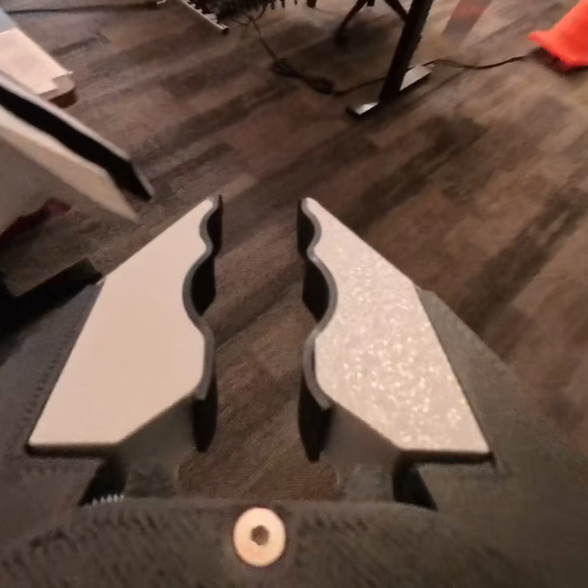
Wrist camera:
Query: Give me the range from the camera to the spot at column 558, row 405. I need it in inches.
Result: 54.4 in
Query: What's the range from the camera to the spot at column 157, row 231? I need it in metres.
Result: 1.476 m
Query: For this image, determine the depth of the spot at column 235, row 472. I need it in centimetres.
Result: 116.9 cm
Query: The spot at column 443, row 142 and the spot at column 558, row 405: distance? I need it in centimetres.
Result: 111.8 cm
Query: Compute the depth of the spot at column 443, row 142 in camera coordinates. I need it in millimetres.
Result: 1887 mm
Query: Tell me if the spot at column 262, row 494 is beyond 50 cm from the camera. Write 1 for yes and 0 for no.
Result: 1
